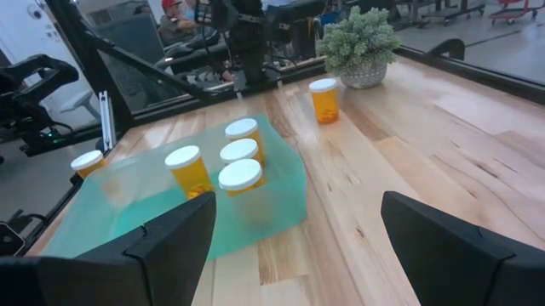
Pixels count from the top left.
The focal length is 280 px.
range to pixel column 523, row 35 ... 300.7 centimeters
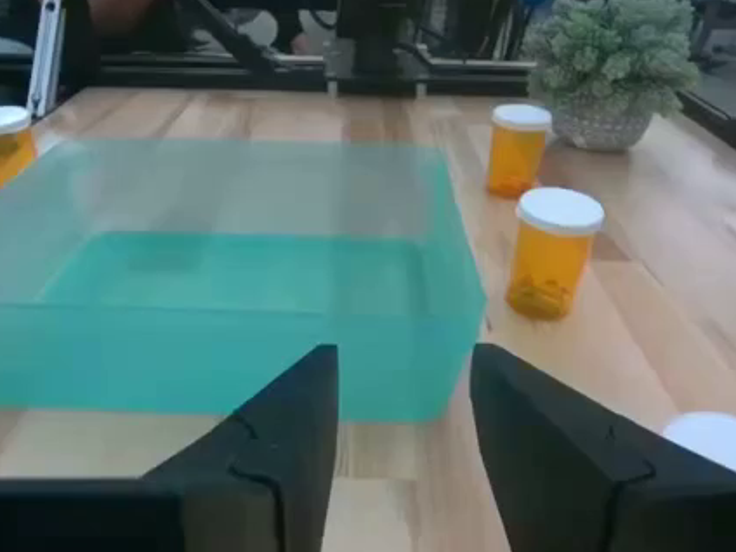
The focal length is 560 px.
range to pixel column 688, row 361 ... 30.7 centimeters
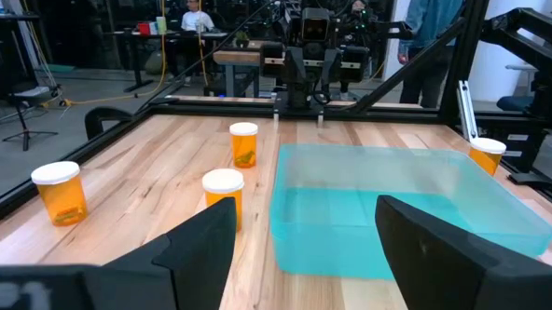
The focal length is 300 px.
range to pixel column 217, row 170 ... 35.8 centimeters
